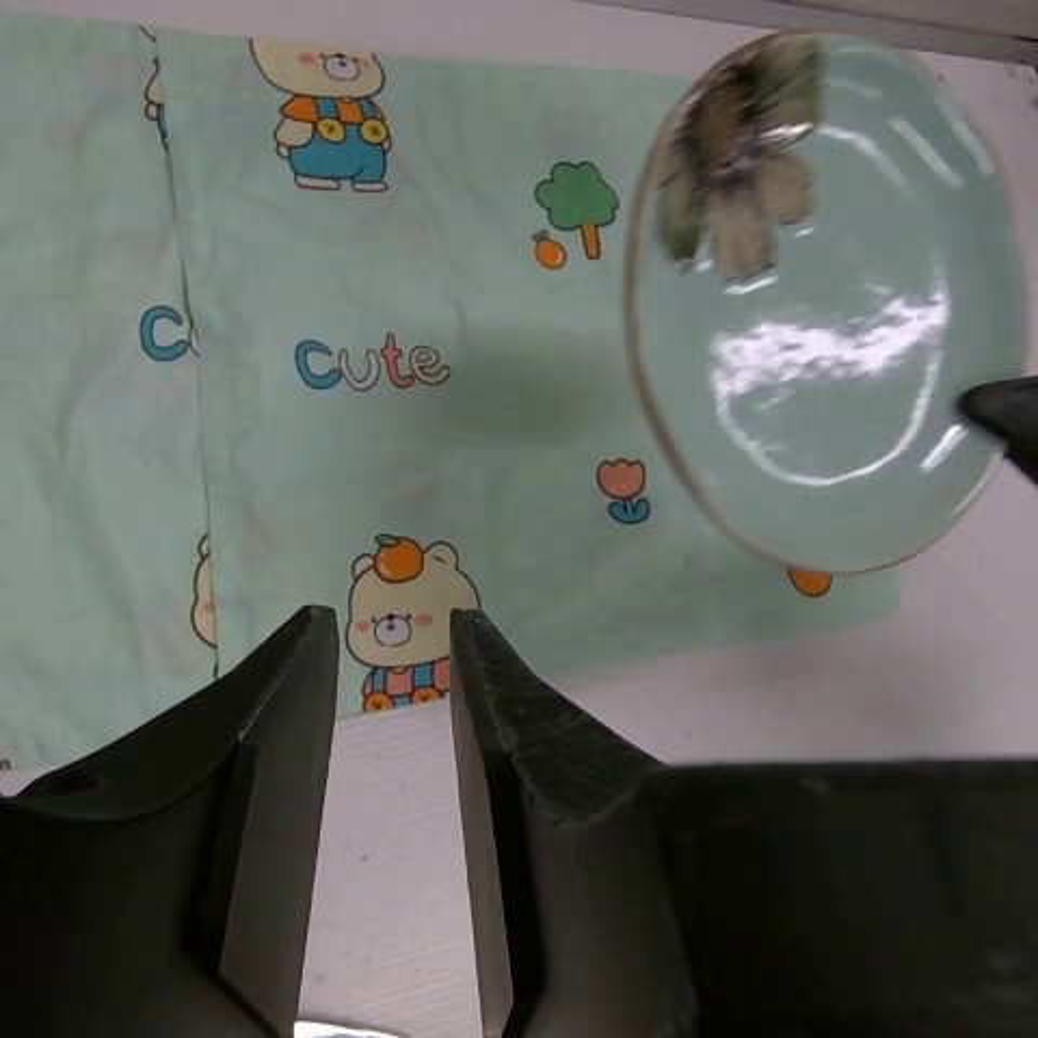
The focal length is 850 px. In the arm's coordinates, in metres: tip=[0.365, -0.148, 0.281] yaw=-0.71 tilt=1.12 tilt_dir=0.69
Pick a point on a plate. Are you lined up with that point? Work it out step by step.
Plate: pixel (827, 280)
Where the gripper would land if lowered straight down: (221, 674)
Offset right in the image ≈ 0.206 m
Offset up in the image ≈ 0.145 m
Image right, in the arm's axes = (cos(yaw), sin(yaw)) = (cos(-0.71), sin(-0.71)) = (0.758, -0.652)
Image up, in the arm's axes = (-sin(yaw), cos(yaw)) = (0.652, 0.758)
Move = offset right · image right + offset up · image up = 0.206 · (0.758, -0.652) + 0.145 · (0.652, 0.758) = (0.251, -0.024) m
Target = tip + move = (0.365, -0.148) + (0.251, -0.024) = (0.616, -0.172) m
Length of the move = √(0.251² + (-0.024)²) = 0.252 m
Lined up (within 0.02 m)? 0.252 ≥ 0.02, so no
